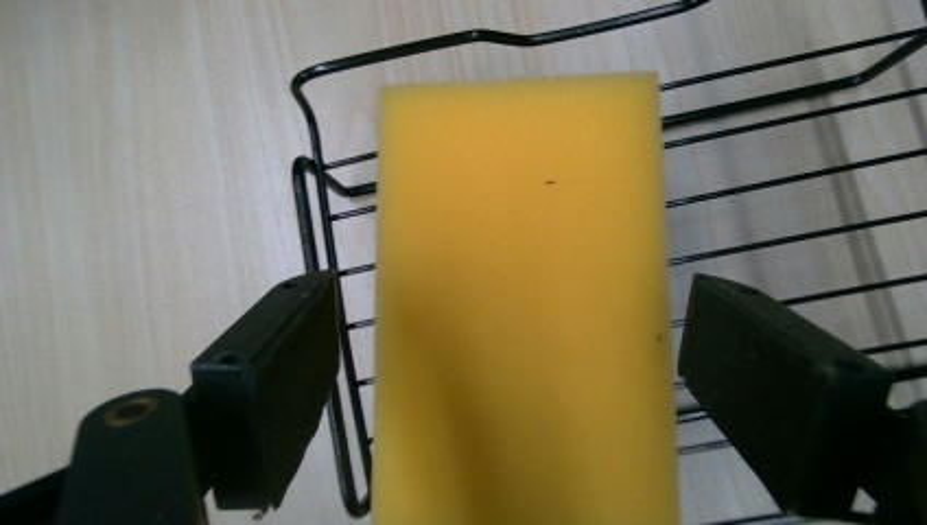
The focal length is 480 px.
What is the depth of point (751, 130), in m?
0.174
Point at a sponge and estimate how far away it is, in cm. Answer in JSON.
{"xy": [523, 296], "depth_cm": 10.7}
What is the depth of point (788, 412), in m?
0.069
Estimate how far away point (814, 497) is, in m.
0.067
